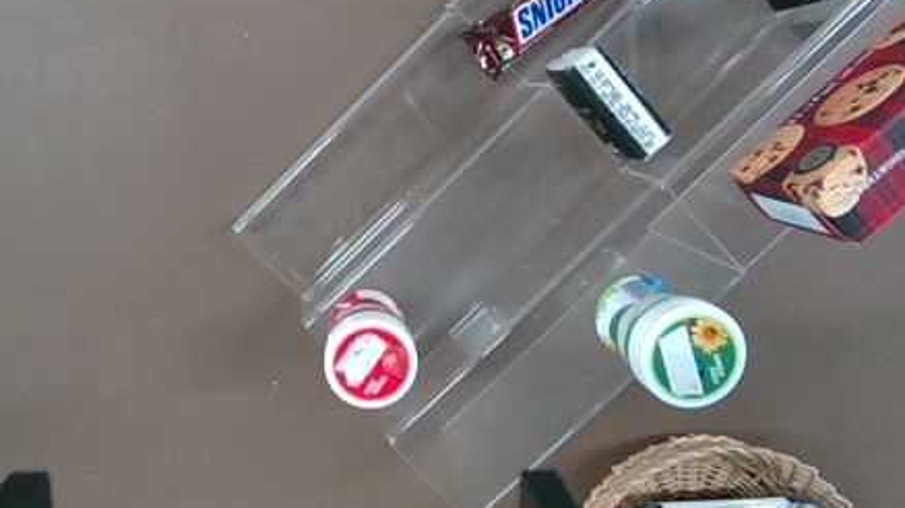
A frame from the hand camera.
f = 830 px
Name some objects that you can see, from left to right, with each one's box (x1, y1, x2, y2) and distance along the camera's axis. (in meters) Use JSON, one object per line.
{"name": "white red-labeled bottle", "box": [324, 289, 417, 409], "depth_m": 0.432}
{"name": "chocolate candy bar", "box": [548, 47, 672, 161], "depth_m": 0.458}
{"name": "white green-labeled bottle", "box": [595, 275, 746, 409], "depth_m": 0.381}

